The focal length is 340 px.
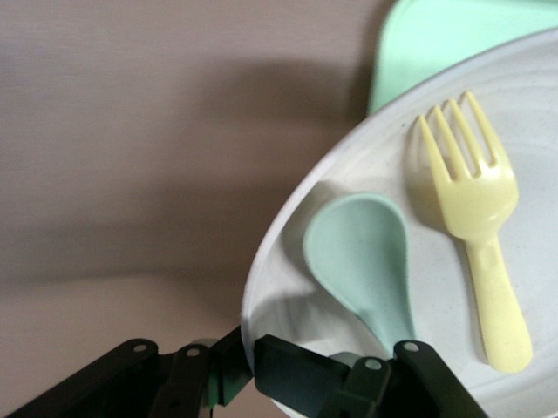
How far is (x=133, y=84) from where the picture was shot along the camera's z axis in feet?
0.573

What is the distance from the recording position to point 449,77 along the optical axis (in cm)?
9.1

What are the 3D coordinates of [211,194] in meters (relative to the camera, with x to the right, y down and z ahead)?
(-0.043, -0.011, 0.205)

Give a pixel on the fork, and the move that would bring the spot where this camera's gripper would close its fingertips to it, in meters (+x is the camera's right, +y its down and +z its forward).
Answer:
(475, 226), offset (0.089, -0.057, -0.028)

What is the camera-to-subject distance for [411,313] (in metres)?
0.146

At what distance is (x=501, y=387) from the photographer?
0.561ft

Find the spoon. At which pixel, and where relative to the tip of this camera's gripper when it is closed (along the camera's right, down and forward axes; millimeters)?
[362, 257], offset (43, -44, -28)

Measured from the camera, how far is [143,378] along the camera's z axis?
0.100 meters

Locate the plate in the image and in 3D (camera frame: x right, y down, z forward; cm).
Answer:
(366,161), at (3.1, -1.9, 12.5)

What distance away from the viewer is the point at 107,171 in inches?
7.40

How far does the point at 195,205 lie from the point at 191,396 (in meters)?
0.134

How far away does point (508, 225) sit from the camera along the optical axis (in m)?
0.146

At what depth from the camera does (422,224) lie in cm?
14.3

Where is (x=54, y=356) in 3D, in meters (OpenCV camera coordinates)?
(-0.152, 0.096, 0.224)

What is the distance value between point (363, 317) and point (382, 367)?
4.4 centimetres

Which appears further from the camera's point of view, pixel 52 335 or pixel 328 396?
pixel 52 335

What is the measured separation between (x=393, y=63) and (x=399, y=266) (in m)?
0.124

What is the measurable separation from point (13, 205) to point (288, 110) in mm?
162

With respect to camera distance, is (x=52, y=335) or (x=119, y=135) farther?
(x=52, y=335)

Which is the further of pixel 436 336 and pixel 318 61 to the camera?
pixel 318 61
